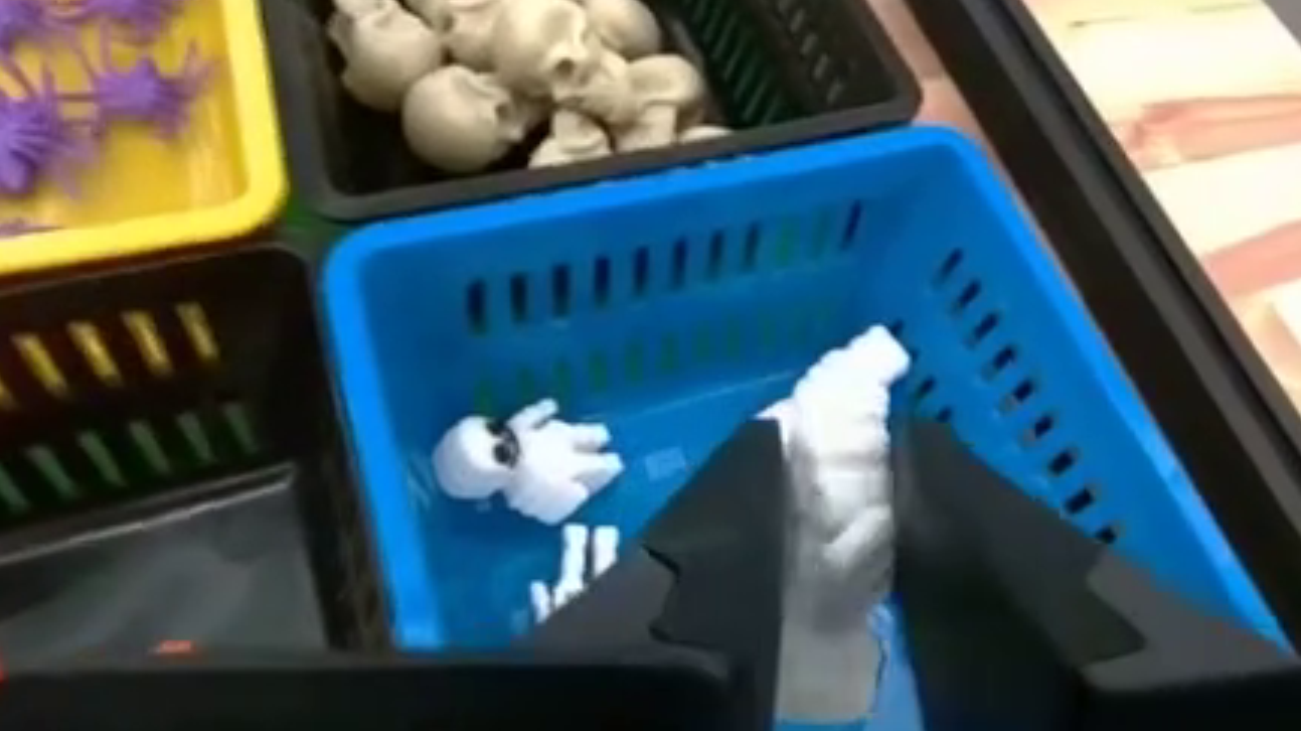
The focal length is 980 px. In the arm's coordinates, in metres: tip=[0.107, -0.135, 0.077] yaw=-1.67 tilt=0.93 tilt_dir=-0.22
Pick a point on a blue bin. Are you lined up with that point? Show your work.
Blue bin: pixel (1048, 318)
Where the gripper would land if lowered vertically: (846, 462)
Offset right in the picture ≈ 0.042 m
Offset up in the picture ≈ 0.039 m
Picture right, in the arm's axes = (cos(yaw), sin(yaw)) = (cos(-1.67), sin(-1.67)) = (-0.099, -0.995)
Picture up, in the arm's axes = (-sin(yaw), cos(yaw)) = (0.995, -0.099)
Move = offset right * picture right + offset up * picture up = 0.042 * (-0.099, -0.995) + 0.039 * (0.995, -0.099) = (0.035, -0.046) m
New position = tip + move = (0.107, -0.135) + (0.035, -0.046) = (0.142, -0.181) m
Distance to move = sqrt(0.035^2 + (-0.046)^2) = 0.058 m
Lined up (within 0.02 m)? 0.058 >= 0.02, so no
